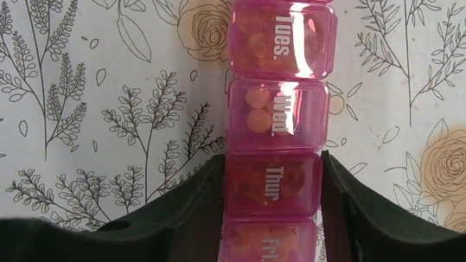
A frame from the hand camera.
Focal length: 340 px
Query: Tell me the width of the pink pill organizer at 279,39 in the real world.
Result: 3 cm
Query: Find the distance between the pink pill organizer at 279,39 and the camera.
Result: 12 cm
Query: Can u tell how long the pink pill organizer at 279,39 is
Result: 4 cm
